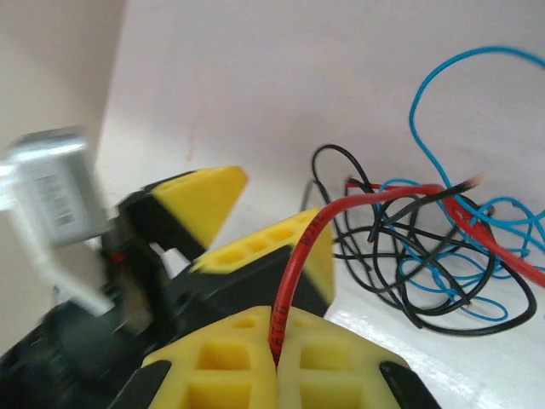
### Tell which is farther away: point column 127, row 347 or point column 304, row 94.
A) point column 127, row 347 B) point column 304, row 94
B

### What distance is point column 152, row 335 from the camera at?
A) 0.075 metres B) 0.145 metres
B

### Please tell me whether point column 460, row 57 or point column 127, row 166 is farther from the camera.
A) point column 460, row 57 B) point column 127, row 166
B

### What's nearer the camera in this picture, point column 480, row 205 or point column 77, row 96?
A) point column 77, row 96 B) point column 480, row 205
B

